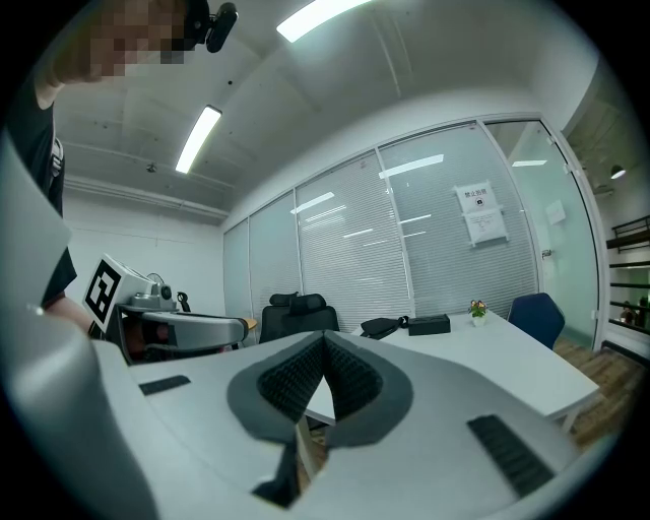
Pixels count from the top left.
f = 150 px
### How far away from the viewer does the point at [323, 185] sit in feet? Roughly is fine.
5 feet, roughly.

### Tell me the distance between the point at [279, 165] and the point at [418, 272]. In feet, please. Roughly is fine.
It comes to 7 feet.

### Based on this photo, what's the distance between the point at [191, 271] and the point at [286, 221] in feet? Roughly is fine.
I'd say 7 feet.

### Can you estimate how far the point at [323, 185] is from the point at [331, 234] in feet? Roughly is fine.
They're about 2 feet apart.

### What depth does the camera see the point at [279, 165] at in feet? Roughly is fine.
Approximately 7 feet.

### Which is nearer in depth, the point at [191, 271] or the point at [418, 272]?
The point at [418, 272] sits closer.

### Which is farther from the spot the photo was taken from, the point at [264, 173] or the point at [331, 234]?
The point at [264, 173], by depth.

